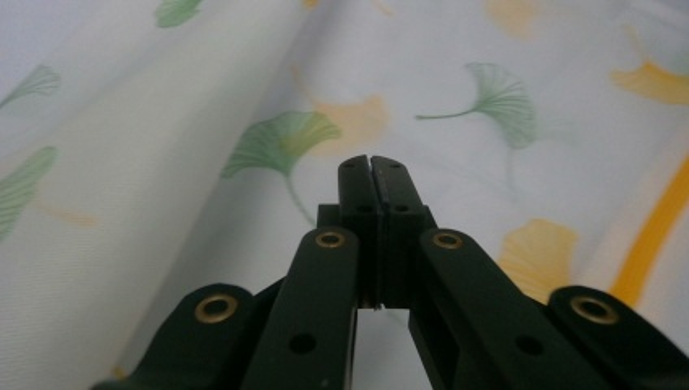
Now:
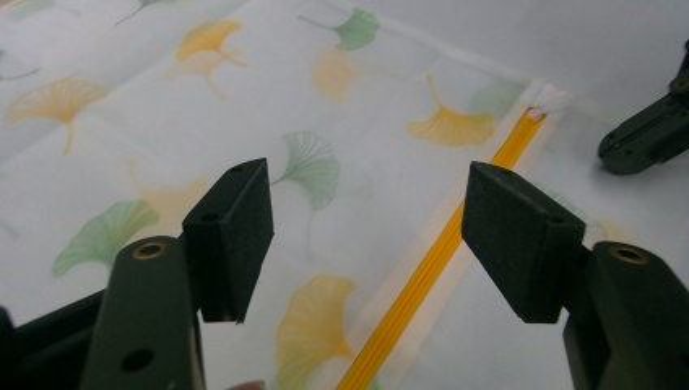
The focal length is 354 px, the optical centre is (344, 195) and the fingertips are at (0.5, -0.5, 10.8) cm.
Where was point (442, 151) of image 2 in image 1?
[655, 107]
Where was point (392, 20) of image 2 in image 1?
out of view
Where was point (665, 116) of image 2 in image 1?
out of view
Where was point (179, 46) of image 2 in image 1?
out of view
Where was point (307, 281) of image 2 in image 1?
[521, 225]
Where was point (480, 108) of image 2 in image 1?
[684, 67]
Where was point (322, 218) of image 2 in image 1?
[523, 158]
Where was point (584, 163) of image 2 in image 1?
out of view
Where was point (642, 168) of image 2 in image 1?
out of view
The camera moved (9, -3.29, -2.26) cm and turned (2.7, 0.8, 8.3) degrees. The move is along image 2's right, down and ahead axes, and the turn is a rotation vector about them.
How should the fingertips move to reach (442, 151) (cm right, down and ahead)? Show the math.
In image 1: (655, 107)
Lens distortion: small
Corrected for the turn = (655, 107) rotated by (-2.7, -0.8, -8.3) degrees = (628, 83)
Shift in x = 628 - 442 = 186 px
Pixels from centre = 628 - 344 = 284 px
Depth = (focal length * move right - pixels from centre * move ahead) / shift = (354 * 9 - 284 * (-2.26)) / 186 = (3186 - (-641.84)) / 186 = 3827.84 / 186 = 20.6 cm
Right of the camera = (x - centre x) * depth / focal length = (442 - 344) * 20.6 / 354 = 5.7 cm
Down from the camera = (y - centre y) * depth / focal length = (151 - 195) * 20.6 / 354 = -2.6 cm
From the fingertips = (right, down, depth) - fingertips = (5.7, -2.6, 20.6) - (0.5, -0.5, 10.8) = (5.2, -2.1, 9.8) cm
If I closed now, would that point be between the fingertips? no
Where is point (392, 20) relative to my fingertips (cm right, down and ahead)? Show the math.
In image 1: out of view, so can't triangulate
Depth ≈ 27.3 cm
Right of the camera = (x - centre x) * depth / focal length = (392 - 344) * 27.3 / 354 = 3.7 cm
Down from the camera = (y - centre y) * depth / focal length = (20 - 195) * 27.3 / 354 = -13.5 cm
From the fingertips = (right, down, depth) - fingertips = (3.7, -13.5, 27.3) - (0.5, -0.5, 10.8) = (3.2, -13.0, 16.5) cm
If I closed now, would that point be between the fingertips? no
